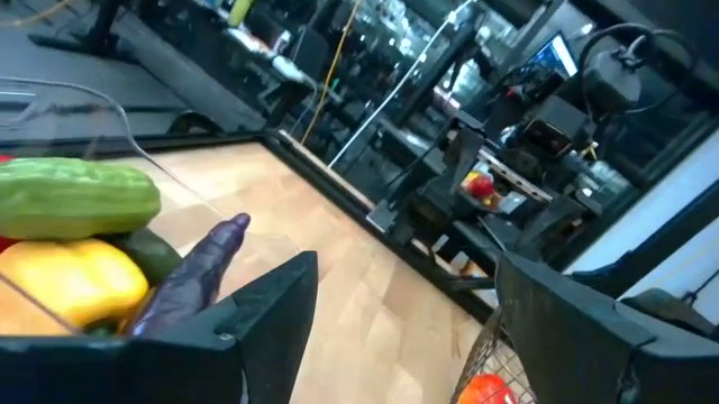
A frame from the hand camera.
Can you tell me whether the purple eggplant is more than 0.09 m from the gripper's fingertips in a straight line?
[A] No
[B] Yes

B

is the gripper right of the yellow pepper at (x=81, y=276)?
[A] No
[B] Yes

B

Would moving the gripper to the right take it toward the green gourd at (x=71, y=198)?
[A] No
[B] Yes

A

